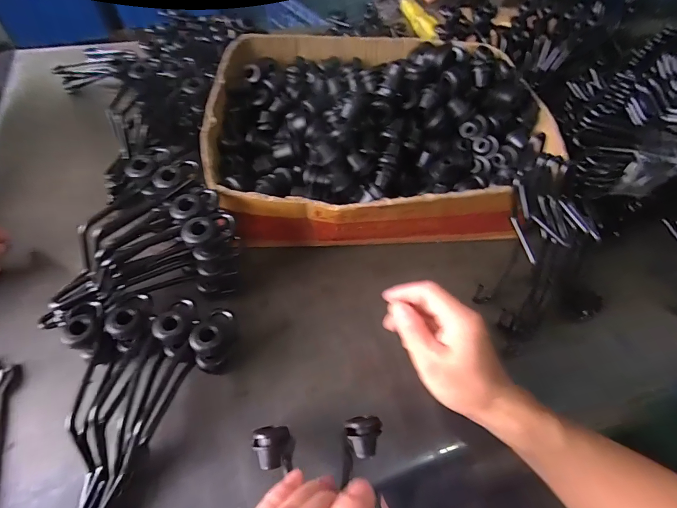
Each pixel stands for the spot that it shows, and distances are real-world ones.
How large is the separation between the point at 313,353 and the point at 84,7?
2.636m

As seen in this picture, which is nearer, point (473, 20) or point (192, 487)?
point (192, 487)

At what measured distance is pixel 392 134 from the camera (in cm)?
42.6

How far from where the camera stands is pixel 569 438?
0.263 m

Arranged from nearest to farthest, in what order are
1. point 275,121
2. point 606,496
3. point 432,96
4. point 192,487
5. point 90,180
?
1. point 606,496
2. point 192,487
3. point 432,96
4. point 275,121
5. point 90,180

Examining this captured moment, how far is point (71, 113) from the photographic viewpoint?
0.604 m

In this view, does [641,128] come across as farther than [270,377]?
Yes

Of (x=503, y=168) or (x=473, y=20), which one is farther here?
(x=473, y=20)

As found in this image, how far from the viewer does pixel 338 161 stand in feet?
1.329

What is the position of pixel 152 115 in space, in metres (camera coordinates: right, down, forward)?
(-0.276, -0.205, 0.511)

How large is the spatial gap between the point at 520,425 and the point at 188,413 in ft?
1.010

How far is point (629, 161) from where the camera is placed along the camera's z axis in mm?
410

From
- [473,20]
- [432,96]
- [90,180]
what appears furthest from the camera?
[473,20]

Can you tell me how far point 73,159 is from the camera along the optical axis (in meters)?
0.558

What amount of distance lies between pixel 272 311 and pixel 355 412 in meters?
0.146

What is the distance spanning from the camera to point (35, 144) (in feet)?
1.813

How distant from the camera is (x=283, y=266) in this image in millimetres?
442

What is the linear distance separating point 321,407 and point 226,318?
0.134 meters

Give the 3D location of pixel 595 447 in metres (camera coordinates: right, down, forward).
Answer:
(0.192, 0.145, 0.258)

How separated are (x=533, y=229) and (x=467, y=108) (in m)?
0.172

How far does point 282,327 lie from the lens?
1.321 ft

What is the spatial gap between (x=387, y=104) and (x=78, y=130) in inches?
20.73

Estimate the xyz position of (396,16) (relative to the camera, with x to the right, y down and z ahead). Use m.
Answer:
(0.175, -0.711, 1.035)
